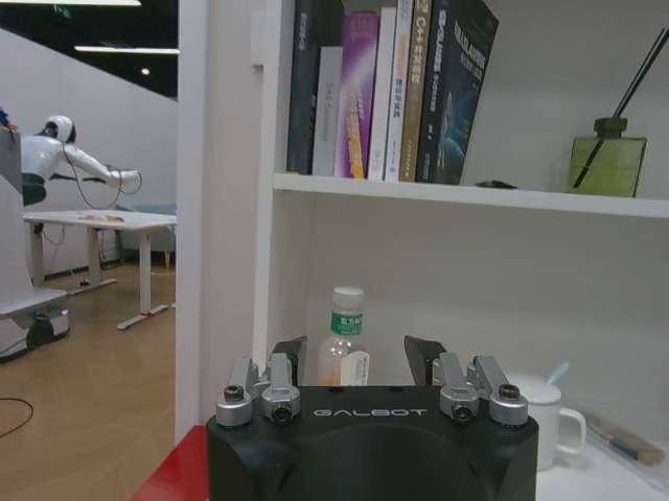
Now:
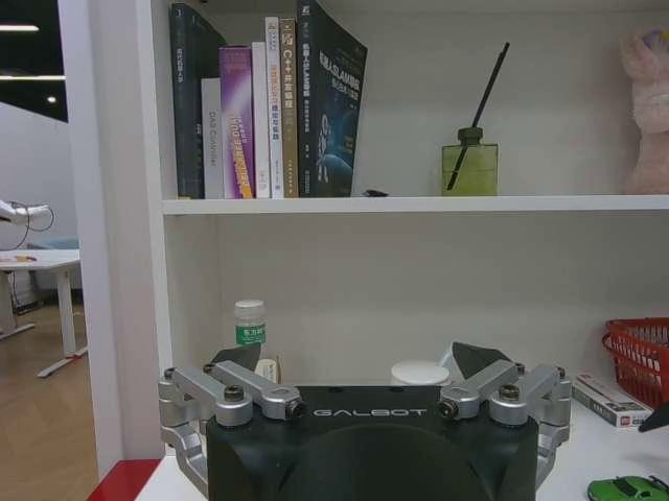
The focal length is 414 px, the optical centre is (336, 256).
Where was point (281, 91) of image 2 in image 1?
[409, 64]
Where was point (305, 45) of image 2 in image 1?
[442, 13]
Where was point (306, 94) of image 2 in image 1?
[437, 68]
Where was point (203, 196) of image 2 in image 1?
[311, 173]
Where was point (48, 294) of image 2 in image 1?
[129, 254]
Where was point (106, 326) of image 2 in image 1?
[194, 293]
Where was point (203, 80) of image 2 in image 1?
[323, 49]
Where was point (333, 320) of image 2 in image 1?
[423, 316]
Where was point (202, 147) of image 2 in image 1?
[314, 121]
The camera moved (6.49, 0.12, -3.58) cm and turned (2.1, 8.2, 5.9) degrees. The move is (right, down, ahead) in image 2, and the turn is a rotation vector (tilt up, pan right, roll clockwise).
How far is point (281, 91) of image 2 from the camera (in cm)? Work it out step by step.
In image 1: (409, 64)
Lens distortion: small
With the camera's turn undone = (409, 64) rotated by (-2.1, -8.2, -5.9) degrees = (330, 81)
Disparity in x = 330 − 281 = 49 px
Pixels from centre = 330 − 336 = -6 px
Depth = (focal length × move right − pixels from centre × move ahead) ÷ disparity = (414 × 6.49 − (-6) × (-3.58)) ÷ 49 = (2686.86 − 21.48) ÷ 49 = 2665.38 ÷ 49 = 54.4 cm
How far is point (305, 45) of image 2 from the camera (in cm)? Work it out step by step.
In image 1: (442, 13)
Lens distortion: small
With the camera's turn undone = (442, 13) rotated by (-2.1, -8.2, -5.9) degrees = (356, 32)
Disparity in x = 356 − 305 = 51 px
Pixels from centre = 356 − 336 = 20 px
Depth = (focal length × move right − pixels from centre × move ahead) ÷ disparity = (414 × 6.49 − 20 × (-3.58)) ÷ 51 = (2686.86 − (-71.6)) ÷ 51 = 2758.46 ÷ 51 = 54.1 cm
